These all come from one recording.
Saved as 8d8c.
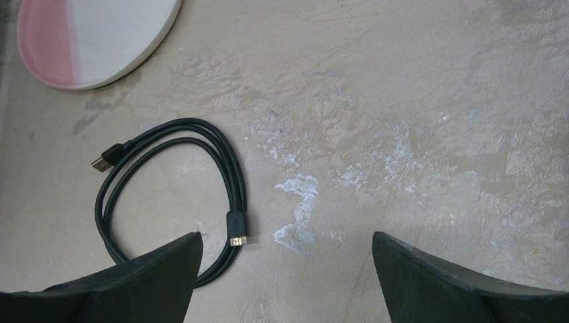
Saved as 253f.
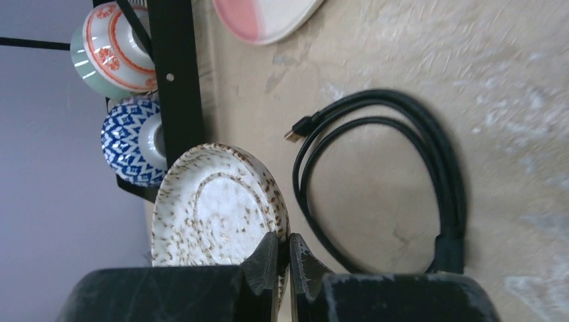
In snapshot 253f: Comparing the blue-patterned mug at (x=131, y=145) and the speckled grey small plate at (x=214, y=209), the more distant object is the blue-patterned mug.
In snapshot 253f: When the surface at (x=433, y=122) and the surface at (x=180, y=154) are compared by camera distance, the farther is the surface at (x=180, y=154).
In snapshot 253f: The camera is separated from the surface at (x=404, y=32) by 0.176 meters.
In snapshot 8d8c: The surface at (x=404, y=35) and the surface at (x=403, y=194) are 0.126 meters apart.
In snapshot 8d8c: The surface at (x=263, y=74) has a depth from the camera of 0.252 meters.
